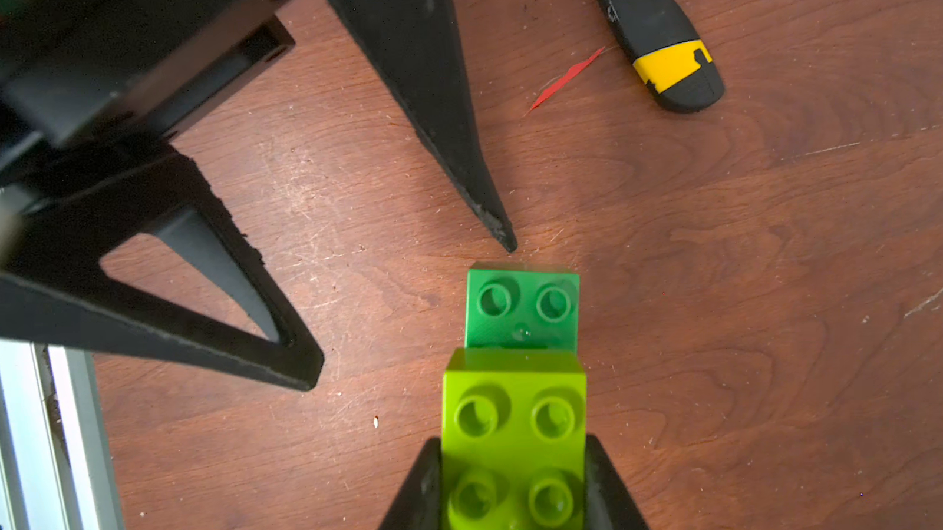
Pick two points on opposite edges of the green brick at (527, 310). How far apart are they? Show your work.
Actual size ≈ 3.2 cm
Endpoints: (467, 307), (578, 313)
Apparent size = √((578 - 467)² + (313 - 307)²) = 111 px
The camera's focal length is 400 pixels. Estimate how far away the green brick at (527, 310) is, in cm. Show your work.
Depth = focal length · actual size / apparent size = 400 · 3.2 / 111 = 11.5 cm
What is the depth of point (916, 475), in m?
0.25
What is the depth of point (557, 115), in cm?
24.1
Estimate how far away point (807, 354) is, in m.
0.25
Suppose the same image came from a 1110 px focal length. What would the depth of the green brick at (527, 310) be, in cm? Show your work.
Depth = focal length · actual size / apparent size = 1110 · 3.2 / 111 = 32.0 cm
